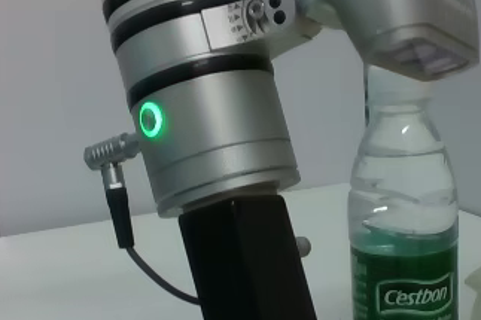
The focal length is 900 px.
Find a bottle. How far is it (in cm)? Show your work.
Location: (404, 209)
Edge pixels: (350, 230), (456, 230)
Size in the image = 456 − 350 = 106 px
Real size ≈ 5.5 cm
Depth = focal length × real size ÷ size in the image = 900 × 5.5 ÷ 106 = 46.7 cm
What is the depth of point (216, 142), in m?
0.30
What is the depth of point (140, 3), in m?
0.30
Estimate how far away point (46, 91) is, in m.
0.86
